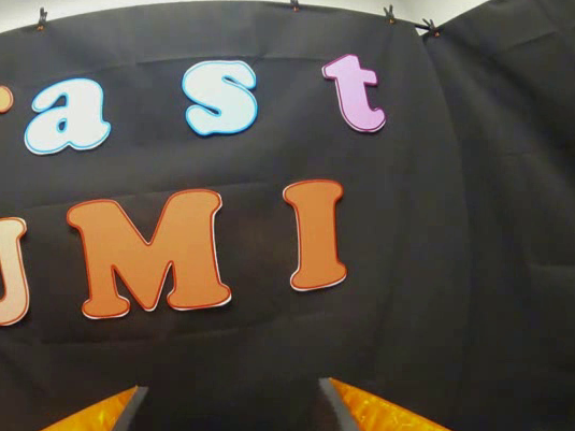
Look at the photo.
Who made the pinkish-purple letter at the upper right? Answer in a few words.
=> Can't tell from the photo
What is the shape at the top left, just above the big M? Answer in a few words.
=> A light blue letter "a"
Pixel x=365, y=169 is how far from pixel x=493, y=181, in centimeters? Round it. Answer in JSON.
=> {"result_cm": 46}
200 centimeters — is the black cloth wall seen at x=501, y=257 closer than that to the camera? Answer in JSON.
=> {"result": true}
The black cloth wall seen at x=501, y=257 and pixel x=411, y=85: distance, in centimeters? Round it. Answer in JSON.
=> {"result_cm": 70}
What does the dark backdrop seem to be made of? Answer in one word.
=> Fabric
How far into the scene is pixel x=455, y=288, counting from the camera, in centimeters? Round it. Answer in JSON.
=> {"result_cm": 102}
